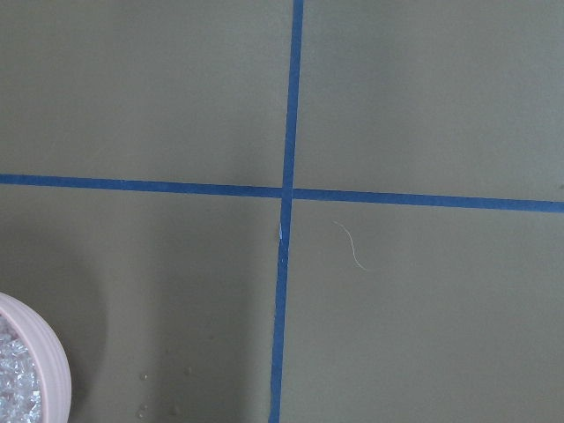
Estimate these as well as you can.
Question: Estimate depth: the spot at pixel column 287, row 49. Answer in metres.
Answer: 0.408 metres

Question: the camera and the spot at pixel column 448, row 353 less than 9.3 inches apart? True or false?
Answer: false

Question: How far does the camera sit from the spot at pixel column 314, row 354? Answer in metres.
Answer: 0.377 metres

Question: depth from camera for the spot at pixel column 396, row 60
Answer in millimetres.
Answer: 402 millimetres

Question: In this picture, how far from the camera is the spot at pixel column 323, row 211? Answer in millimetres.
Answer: 390 millimetres

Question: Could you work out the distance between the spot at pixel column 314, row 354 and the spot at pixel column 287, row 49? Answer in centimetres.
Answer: 29.7 centimetres

